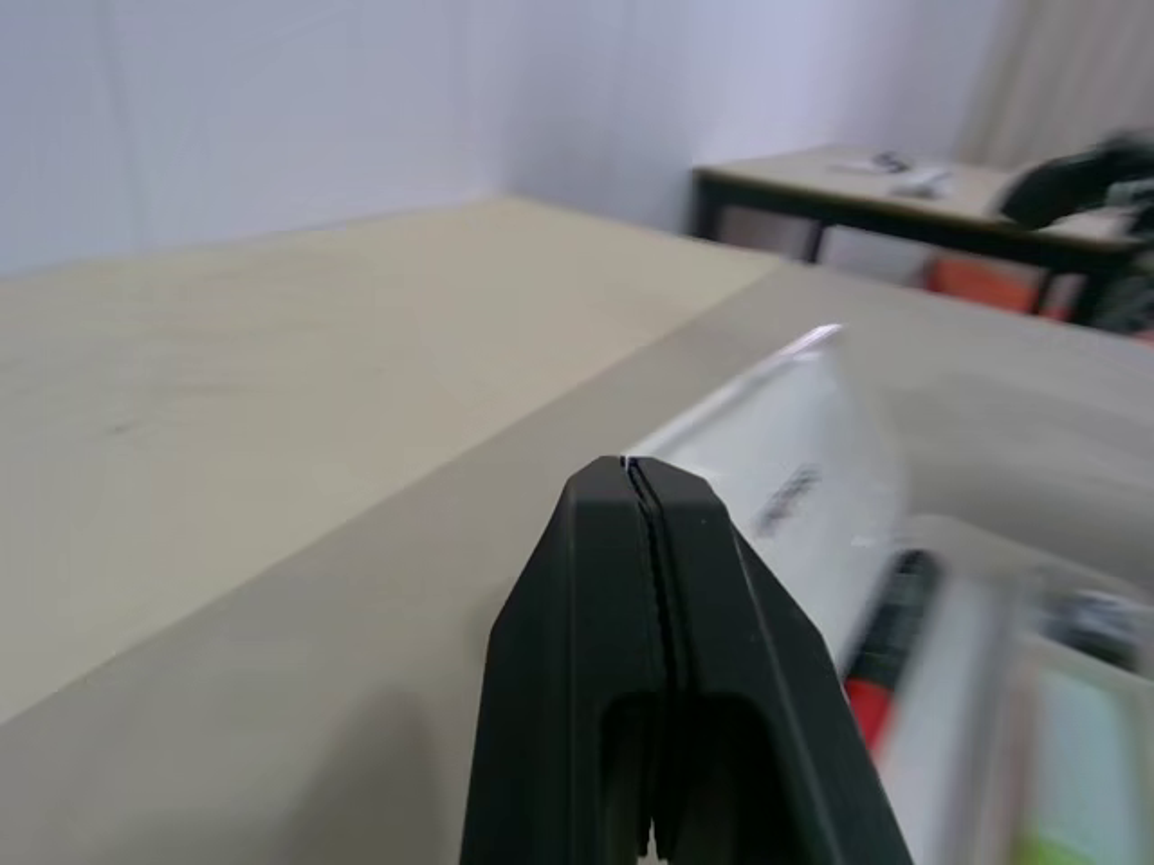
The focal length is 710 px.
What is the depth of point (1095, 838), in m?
0.183
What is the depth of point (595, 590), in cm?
6.5
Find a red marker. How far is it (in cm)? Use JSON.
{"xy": [895, 629], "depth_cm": 23.9}
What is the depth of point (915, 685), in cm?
22.4
